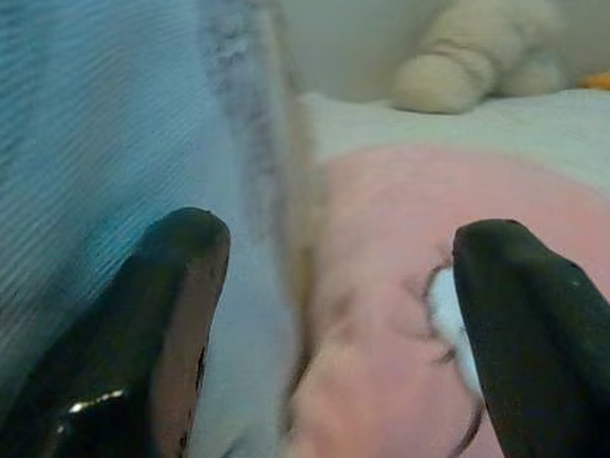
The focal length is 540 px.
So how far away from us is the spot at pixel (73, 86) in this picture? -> From the viewpoint of this photo, the spot at pixel (73, 86) is 7.8 cm away.
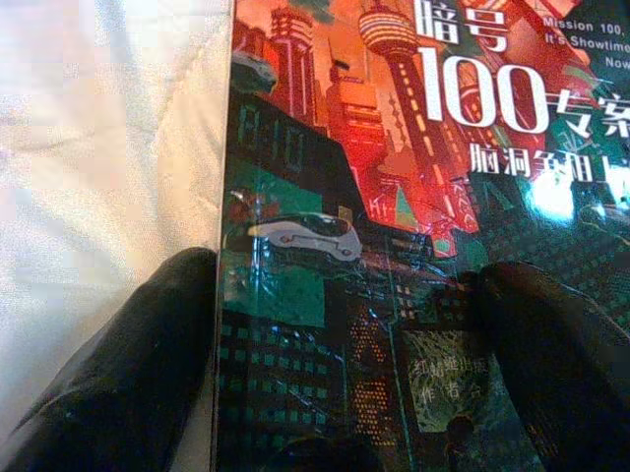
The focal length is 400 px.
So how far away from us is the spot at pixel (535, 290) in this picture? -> From the viewpoint of this photo, the spot at pixel (535, 290) is 7.9 cm away.
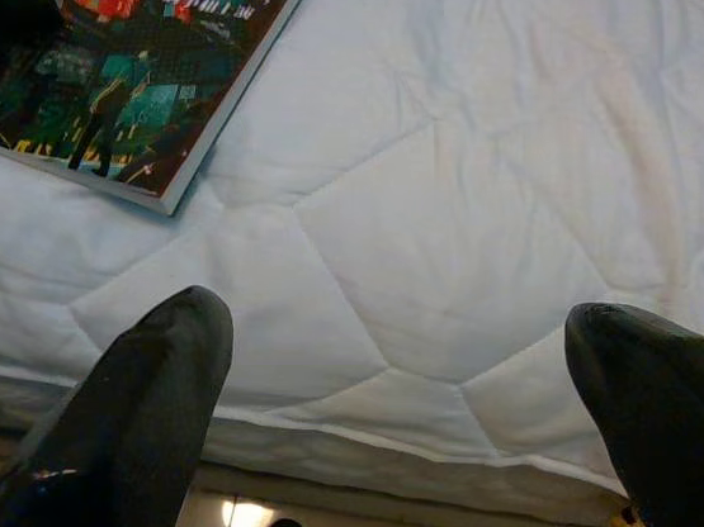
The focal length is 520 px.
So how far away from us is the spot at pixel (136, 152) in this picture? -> From the viewpoint of this photo, the spot at pixel (136, 152) is 23.6 cm away.
